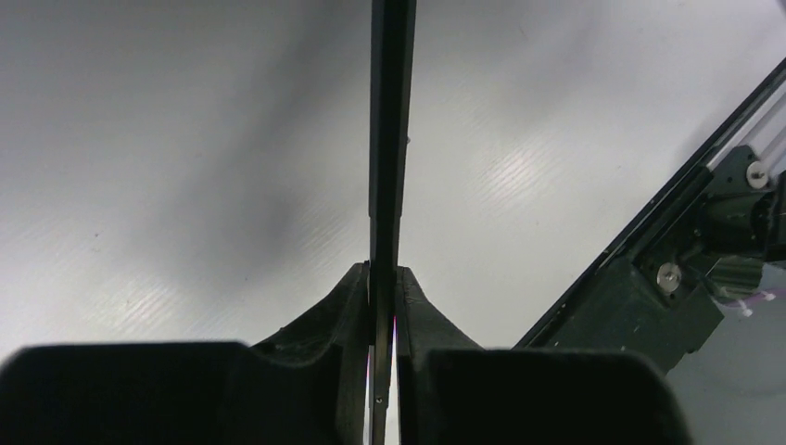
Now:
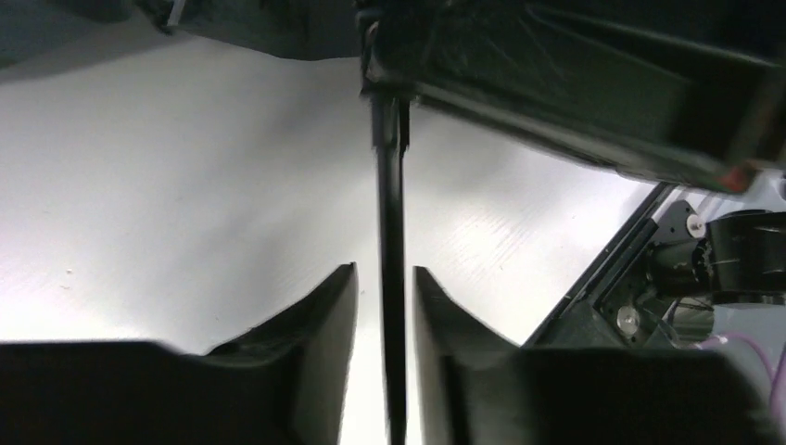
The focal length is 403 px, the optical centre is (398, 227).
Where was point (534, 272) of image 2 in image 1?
[573, 225]
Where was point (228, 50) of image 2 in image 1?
out of view
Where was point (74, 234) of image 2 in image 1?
[97, 195]
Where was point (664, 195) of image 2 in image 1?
[726, 136]
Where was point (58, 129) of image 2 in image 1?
[65, 81]
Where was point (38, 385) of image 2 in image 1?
on the gripper
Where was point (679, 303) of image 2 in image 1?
[728, 256]
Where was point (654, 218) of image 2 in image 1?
[710, 166]
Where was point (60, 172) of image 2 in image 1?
[74, 130]
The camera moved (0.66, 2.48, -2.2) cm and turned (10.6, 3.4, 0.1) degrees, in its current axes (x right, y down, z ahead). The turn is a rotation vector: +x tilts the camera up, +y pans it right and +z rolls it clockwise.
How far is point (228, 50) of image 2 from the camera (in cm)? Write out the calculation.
Same point in image 1: out of view, so can't triangulate
Depth by eye ≈ 36.0 cm
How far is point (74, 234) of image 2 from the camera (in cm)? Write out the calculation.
Same point in image 1: (97, 195)
Lens distortion: small
Without the rotation = (97, 195) rotated by (-10.6, -3.4, -0.1) degrees = (57, 271)
Disparity in y = 271 − 234 = 37 px
Pixels from centre = 271 − 227 = 44 px
Depth = (focal length × move down − pixels from centre × move ahead) / disparity = (403 × 2.48 − 44 × (-2.2)) / 37 = (999.44 − (-96.8)) / 37 = 1096.24 / 37 = 29.6 cm
